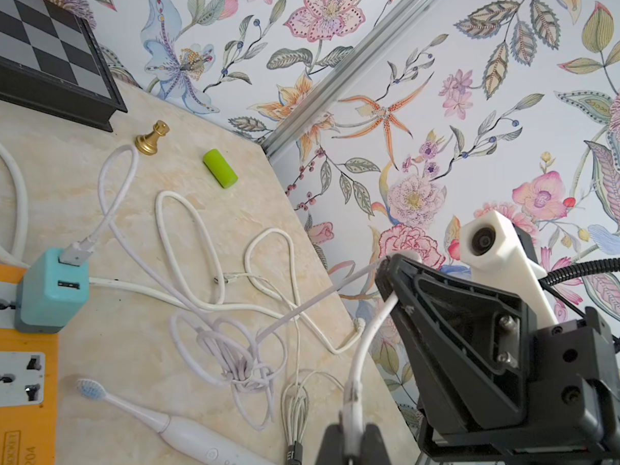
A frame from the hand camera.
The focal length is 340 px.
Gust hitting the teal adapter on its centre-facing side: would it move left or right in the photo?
Left

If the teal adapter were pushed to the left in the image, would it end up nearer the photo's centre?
No

